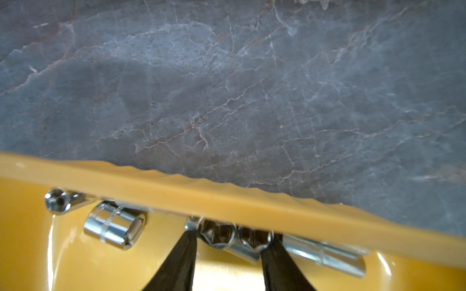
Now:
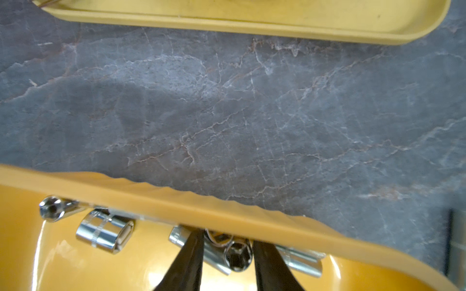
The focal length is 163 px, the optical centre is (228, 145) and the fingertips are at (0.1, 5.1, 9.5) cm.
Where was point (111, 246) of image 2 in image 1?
[121, 242]
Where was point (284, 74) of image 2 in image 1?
[312, 33]
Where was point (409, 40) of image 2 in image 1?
out of view
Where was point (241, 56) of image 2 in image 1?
[257, 16]
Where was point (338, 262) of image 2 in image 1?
[388, 259]
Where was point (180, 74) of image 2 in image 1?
[186, 45]
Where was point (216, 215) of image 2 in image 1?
[236, 203]
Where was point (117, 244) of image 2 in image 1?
[128, 239]
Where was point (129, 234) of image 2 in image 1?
[140, 228]
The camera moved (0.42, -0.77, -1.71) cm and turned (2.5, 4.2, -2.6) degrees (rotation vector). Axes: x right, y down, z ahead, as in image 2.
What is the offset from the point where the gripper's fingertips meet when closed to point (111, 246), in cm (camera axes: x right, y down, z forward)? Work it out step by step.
In image 1: (121, 242)
Lens distortion: small
Without the rotation = (121, 242) rotated by (-2.5, -4.2, 2.6) degrees = (95, 252)
Disparity in x = 95 - 111 = -16 px
Pixels from centre = 95 - 228 = -133 px
Depth = (focal length * move right - pixels from centre * move ahead) / disparity = (163 * 0.42 - (-133) * (-1.71)) / (-16) = (68.46 - 227.43) / (-16) = -158.97 / (-16) = 9.9 cm
Right of the camera ≈ -7.1 cm
Down from the camera ≈ 5.8 cm
Offset = (right, down, depth) - fingertips = (-7.1, 5.8, 9.9) - (0.1, 5.1, 9.5) = (-7.2, 0.7, 0.4) cm
If I closed now, would that point be between the fingertips? no
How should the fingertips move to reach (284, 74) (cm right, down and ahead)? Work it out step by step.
In image 1: (312, 33)
Lens distortion: small
Without the rotation = (312, 33) rotated by (-2.5, -4.2, 2.6) degrees = (300, 50)
Disparity in y = 50 - 74 = -24 px
Pixels from centre = 50 - 145 = -95 px
Depth = (focal length * move down - pixels from centre * move ahead) / disparity = (163 * (-0.77) - (-95) * (-1.71)) / (-24) = (-125.51 - 162.45) / (-24) = -287.96 / (-24) = 12.0 cm
Right of the camera ≈ 4.2 cm
Down from the camera ≈ -4.9 cm
Offset = (right, down, depth) - fingertips = (4.2, -4.9, 12.0) - (0.1, 5.1, 9.5) = (4.1, -10.0, 2.5) cm
If I closed now, would that point be between the fingertips? no
